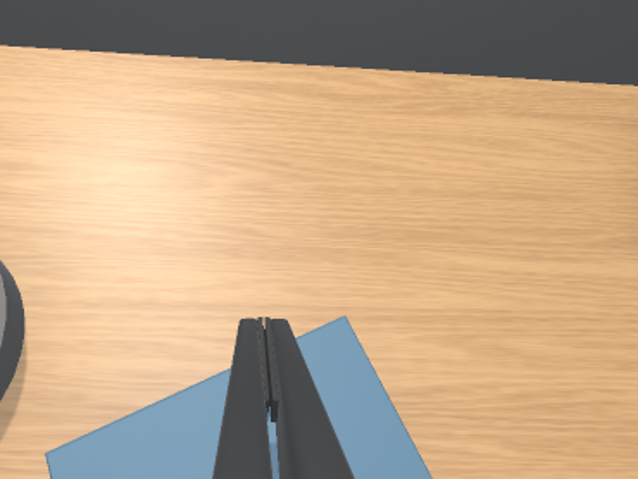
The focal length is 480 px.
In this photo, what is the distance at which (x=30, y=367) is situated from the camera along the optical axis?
192mm

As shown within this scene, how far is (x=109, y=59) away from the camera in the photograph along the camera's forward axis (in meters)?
0.259

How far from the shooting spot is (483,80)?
0.316 metres

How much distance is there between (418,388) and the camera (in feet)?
0.758

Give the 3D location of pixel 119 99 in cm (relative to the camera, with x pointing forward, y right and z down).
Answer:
(25.0, -11.4, -8.1)

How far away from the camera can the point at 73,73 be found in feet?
0.818

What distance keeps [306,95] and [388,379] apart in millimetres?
161

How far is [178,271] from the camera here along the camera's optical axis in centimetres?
22.3

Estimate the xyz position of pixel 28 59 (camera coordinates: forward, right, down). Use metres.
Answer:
(0.246, -0.171, -0.106)

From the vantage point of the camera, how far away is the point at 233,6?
580 millimetres

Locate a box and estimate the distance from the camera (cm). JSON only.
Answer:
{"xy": [168, 460], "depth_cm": 15.5}

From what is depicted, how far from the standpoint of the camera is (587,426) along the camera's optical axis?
0.799ft
